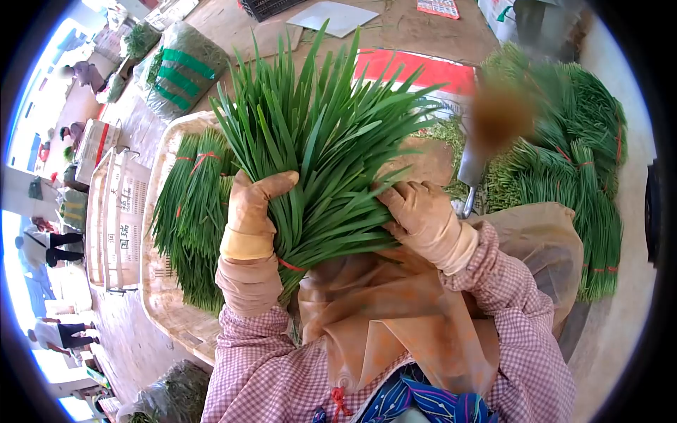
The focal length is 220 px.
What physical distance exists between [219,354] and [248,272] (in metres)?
0.15

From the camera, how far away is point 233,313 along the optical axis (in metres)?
0.26

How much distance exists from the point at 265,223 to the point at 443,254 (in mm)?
213

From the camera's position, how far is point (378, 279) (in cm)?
33.2

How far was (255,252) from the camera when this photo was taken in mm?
241

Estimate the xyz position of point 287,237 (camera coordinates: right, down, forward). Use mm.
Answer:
(-56, 29, 261)

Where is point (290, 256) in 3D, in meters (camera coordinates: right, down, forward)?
(-0.057, 0.057, 0.285)

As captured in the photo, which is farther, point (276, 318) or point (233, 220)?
point (276, 318)

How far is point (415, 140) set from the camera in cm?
69.7

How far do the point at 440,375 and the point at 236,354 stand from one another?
0.839 feet

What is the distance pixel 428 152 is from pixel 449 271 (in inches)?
22.27

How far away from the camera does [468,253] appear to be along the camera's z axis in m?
0.22

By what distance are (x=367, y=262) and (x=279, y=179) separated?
0.21 m

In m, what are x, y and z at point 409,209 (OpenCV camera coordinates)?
(0.087, -0.004, 0.236)

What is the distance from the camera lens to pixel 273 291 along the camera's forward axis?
10.48 inches

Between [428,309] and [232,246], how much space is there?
11.07 inches

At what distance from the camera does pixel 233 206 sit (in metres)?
0.22

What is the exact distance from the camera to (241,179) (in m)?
0.23

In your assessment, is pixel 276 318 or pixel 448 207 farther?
pixel 276 318

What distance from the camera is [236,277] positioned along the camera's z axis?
0.738ft
